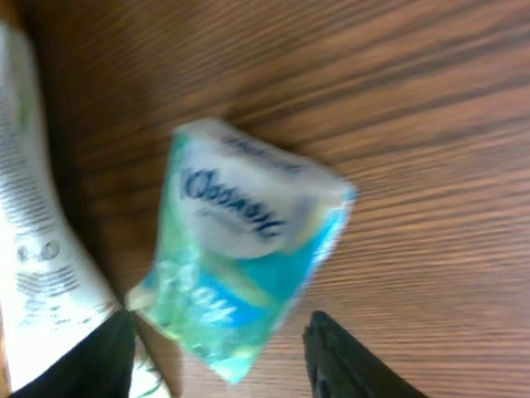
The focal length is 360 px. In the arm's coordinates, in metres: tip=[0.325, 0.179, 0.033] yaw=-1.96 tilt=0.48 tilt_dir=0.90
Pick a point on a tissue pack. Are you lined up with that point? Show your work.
Tissue pack: pixel (244, 239)
Where the gripper would land: (235, 307)
Error right in the picture ≈ 0.003 m
Error up in the picture ≈ 0.023 m
Picture right, in the arm's axes = (cos(yaw), sin(yaw)) = (cos(-1.96), sin(-1.96)) = (-0.379, -0.925)
Picture up, in the arm's axes = (-sin(yaw), cos(yaw)) = (0.925, -0.379)
Move = error right × picture right + error up × picture up = 0.003 × (-0.379, -0.925) + 0.023 × (0.925, -0.379) = (0.020, -0.011) m
New position = tip + move = (0.325, 0.179) + (0.020, -0.011) = (0.345, 0.168) m
Distance to move = √(0.020² + (-0.011)²) = 0.023 m
Lined up (within 0.02 m)? 0.023 ≥ 0.02, so no
